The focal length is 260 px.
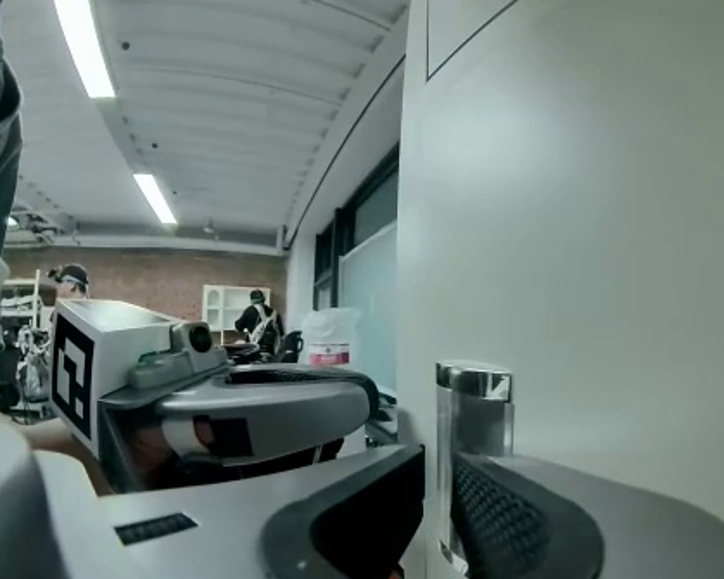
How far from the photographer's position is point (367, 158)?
209.6cm

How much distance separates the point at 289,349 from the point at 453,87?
7.410 ft

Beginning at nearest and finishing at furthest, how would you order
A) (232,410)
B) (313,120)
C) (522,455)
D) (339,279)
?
(522,455) < (232,410) < (313,120) < (339,279)

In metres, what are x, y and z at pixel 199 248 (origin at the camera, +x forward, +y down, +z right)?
(4.034, -0.664, -2.546)

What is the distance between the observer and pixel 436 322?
12.2cm

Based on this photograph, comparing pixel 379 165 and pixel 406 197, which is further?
pixel 379 165

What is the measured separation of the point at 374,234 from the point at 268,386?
7.647 feet

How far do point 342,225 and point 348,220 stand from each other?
0.274 feet

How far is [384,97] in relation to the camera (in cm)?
144.9

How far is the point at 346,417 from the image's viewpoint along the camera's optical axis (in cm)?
11.8

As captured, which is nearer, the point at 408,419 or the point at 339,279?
the point at 408,419

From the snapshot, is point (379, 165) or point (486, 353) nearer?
point (486, 353)

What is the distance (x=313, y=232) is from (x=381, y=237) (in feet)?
6.784

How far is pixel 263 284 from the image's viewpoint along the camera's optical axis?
14.479ft

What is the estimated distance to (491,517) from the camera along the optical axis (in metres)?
0.056

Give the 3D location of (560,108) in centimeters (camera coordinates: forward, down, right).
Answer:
(6.4, -6.5, 6.2)

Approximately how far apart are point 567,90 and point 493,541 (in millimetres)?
153

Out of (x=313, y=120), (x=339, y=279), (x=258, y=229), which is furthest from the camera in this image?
(x=258, y=229)

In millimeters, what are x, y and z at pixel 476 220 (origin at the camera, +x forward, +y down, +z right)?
(110, -33, 50)

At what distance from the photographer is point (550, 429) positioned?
6.9 centimetres

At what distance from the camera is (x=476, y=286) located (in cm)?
10.5

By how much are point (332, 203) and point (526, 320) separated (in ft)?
10.041

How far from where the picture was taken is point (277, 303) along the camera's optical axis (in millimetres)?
4449
